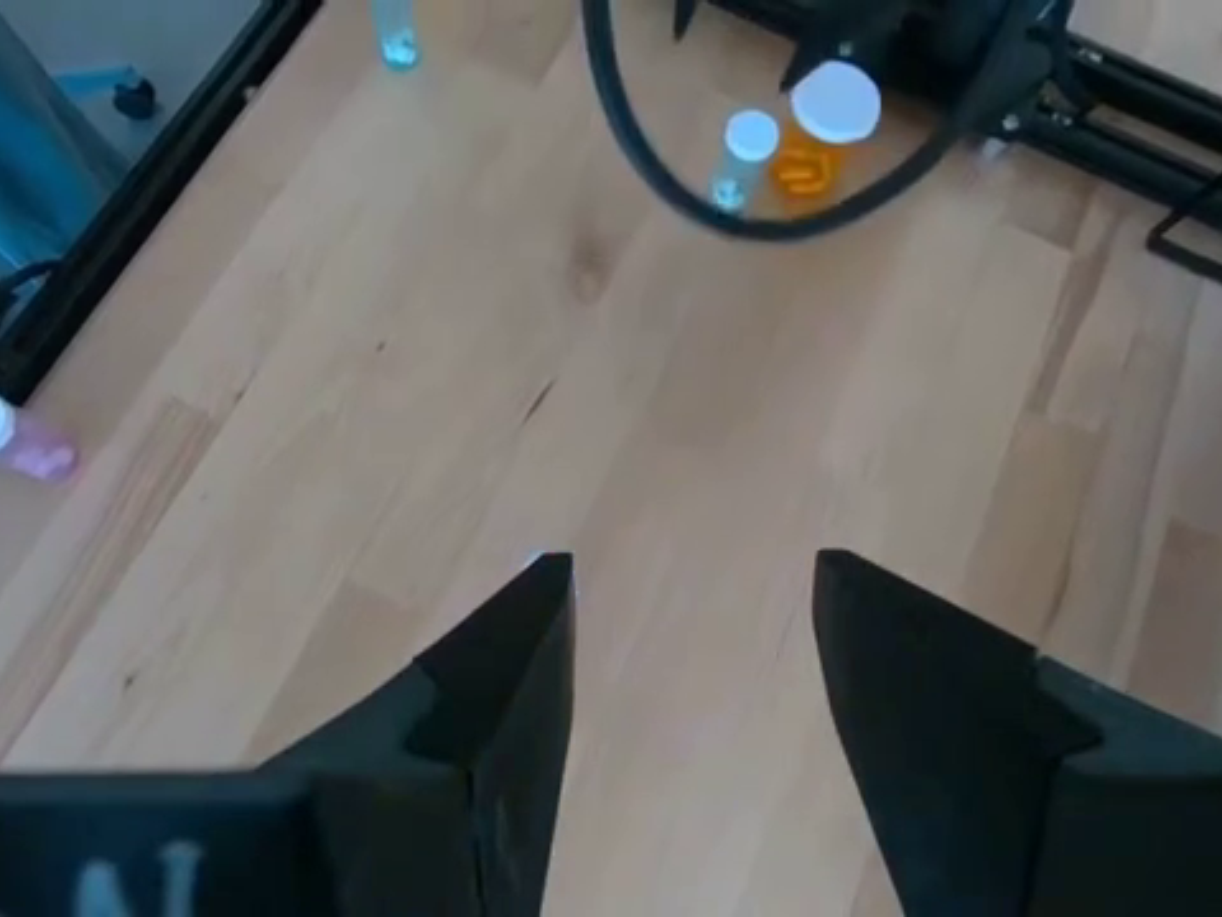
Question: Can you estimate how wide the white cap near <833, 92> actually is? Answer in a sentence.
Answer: I'd say 4.5 centimetres.

